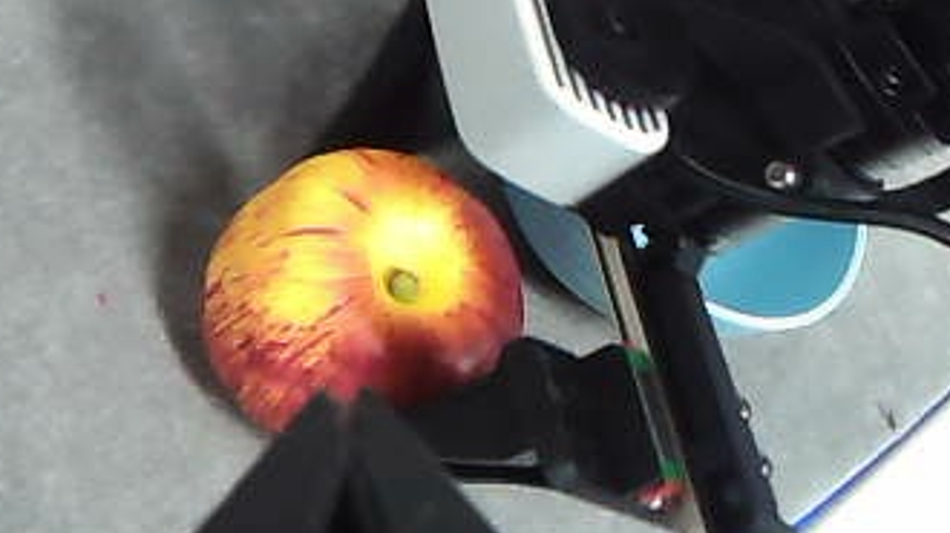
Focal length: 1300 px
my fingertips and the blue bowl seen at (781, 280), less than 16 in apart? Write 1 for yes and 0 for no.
1
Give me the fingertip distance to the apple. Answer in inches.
6.5
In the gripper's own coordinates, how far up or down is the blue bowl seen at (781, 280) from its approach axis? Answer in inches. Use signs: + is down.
4.4
